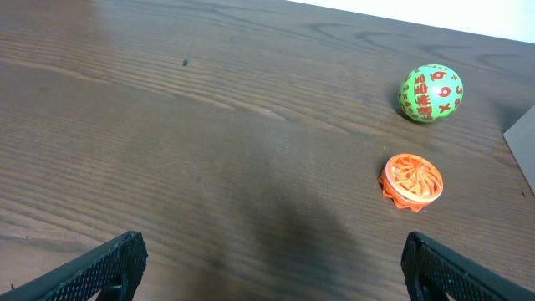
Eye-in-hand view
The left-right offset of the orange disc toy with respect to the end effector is 0.128 meters to the right.
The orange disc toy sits 0.243 meters from the camera.
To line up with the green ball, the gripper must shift right.
